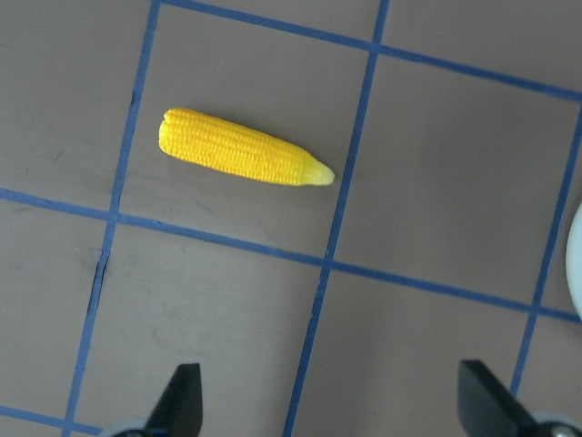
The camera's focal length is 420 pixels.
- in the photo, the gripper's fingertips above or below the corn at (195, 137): below
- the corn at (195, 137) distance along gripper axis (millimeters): 268
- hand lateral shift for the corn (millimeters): left 110
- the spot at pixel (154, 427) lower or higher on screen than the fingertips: lower
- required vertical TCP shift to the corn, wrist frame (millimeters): up 112
